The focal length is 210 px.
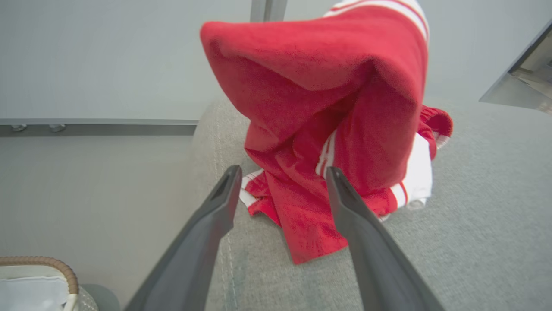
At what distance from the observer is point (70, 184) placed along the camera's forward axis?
51.1cm

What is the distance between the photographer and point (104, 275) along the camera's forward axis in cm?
40.0

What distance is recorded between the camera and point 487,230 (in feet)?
0.619

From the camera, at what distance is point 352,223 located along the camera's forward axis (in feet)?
0.257

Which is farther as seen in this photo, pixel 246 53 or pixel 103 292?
pixel 103 292

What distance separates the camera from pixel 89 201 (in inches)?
19.45

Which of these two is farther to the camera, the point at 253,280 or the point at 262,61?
the point at 253,280

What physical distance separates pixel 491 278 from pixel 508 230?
66 mm

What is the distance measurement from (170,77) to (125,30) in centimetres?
13.2

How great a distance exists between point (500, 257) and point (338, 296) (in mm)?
155

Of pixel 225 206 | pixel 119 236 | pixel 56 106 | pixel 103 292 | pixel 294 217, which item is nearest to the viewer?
pixel 225 206

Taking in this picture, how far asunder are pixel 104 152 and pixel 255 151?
0.619m

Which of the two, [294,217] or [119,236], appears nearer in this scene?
[294,217]

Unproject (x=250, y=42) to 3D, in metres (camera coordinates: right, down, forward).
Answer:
(-0.010, -0.048, 0.089)

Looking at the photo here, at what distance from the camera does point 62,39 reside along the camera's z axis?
43.0 centimetres

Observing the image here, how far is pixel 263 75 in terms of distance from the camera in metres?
0.106

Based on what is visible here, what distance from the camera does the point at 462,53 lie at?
670mm

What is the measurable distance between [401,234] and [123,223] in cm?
55.1

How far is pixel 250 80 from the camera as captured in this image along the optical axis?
0.112 meters

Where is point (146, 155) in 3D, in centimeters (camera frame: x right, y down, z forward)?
(-37.9, 0.1, 62.0)

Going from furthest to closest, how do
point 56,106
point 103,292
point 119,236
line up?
point 56,106, point 119,236, point 103,292

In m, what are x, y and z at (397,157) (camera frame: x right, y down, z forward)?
(0.064, 0.001, 0.109)

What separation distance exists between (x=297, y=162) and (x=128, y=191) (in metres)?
0.542
